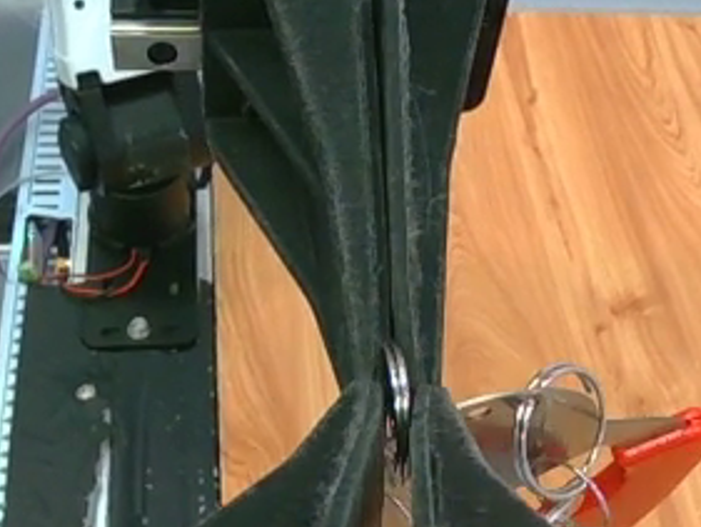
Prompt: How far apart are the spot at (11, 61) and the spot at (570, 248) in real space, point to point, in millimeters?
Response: 447mm.

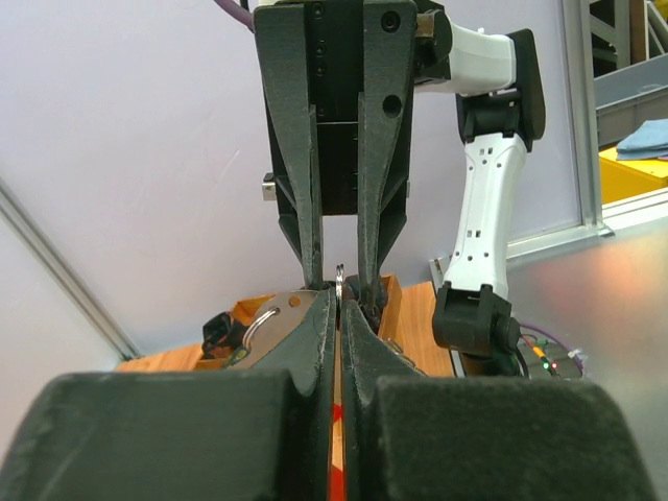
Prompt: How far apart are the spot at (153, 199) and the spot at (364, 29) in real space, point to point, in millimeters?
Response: 706mm.

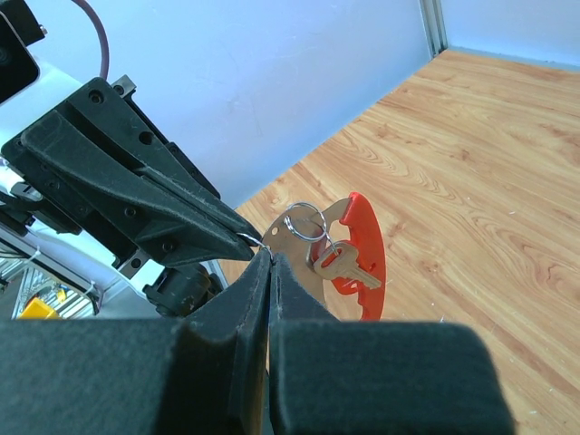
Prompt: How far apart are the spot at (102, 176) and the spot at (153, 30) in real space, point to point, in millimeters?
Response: 566mm.

